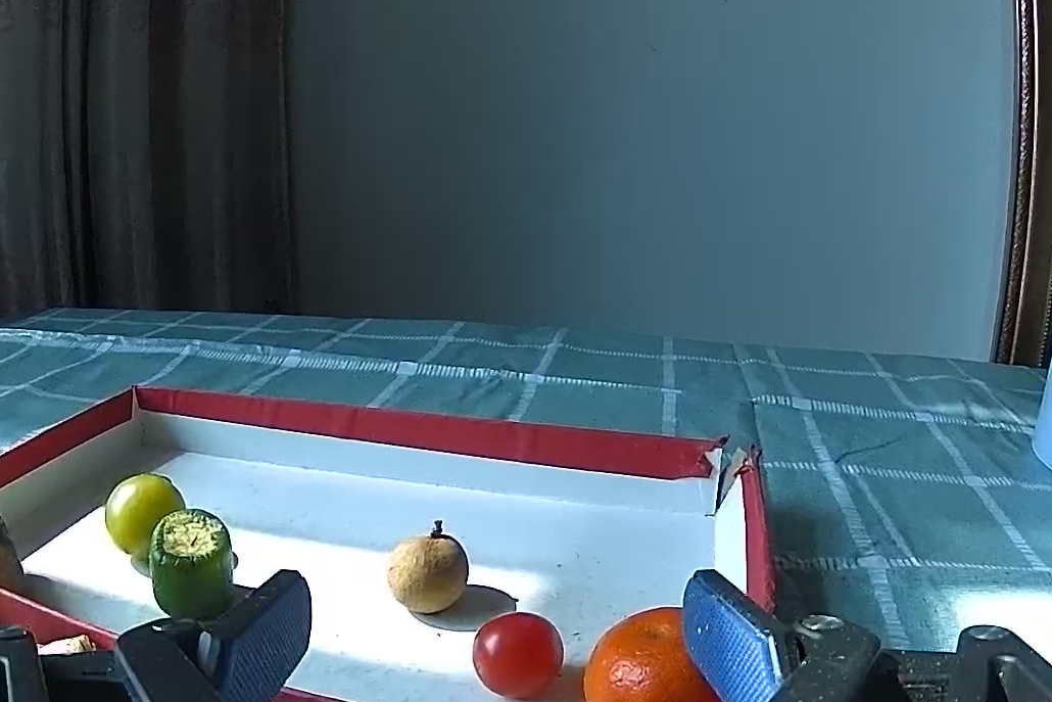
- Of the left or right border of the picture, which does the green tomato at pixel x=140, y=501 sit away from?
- Right.
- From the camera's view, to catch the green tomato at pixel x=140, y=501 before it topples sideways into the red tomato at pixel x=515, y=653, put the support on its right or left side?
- Right.
